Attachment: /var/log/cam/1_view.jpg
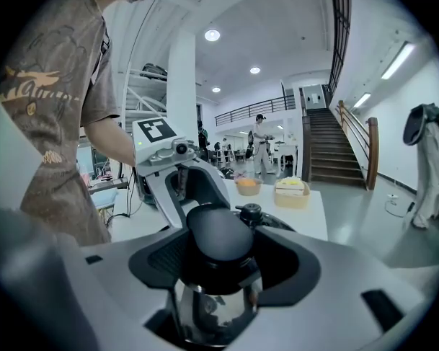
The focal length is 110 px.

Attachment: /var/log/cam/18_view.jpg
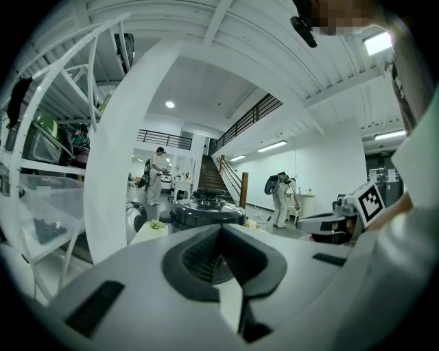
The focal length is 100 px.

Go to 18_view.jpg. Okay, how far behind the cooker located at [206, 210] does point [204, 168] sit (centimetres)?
around 244.6 cm

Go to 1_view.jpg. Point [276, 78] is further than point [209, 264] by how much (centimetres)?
around 445.6 cm

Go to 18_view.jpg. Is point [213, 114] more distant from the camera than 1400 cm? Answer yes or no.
no

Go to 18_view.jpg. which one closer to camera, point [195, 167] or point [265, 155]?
point [195, 167]

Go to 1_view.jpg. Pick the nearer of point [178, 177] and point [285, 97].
point [178, 177]

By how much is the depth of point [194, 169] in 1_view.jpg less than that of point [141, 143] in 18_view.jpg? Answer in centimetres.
489.2 cm

